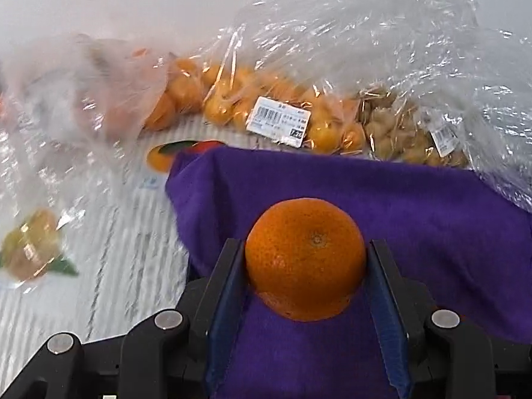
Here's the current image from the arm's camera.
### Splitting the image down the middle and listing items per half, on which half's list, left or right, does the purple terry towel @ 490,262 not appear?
left

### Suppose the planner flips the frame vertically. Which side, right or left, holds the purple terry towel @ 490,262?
right

